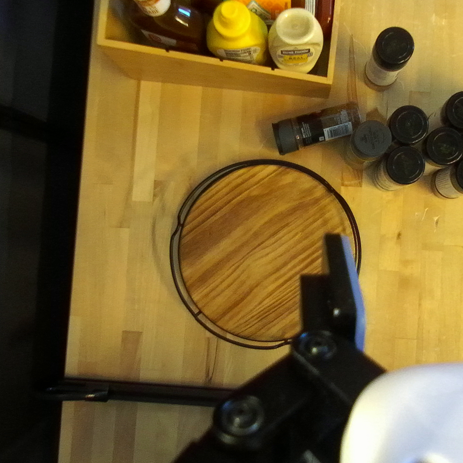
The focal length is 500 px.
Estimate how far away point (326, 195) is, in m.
0.646
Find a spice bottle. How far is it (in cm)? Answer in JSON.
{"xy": [308, 129], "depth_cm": 63.3}
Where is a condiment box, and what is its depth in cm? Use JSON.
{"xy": [150, 63], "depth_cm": 60.4}
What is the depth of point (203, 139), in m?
0.678
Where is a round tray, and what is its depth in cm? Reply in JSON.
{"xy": [258, 214], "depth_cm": 64.8}
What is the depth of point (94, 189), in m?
0.679
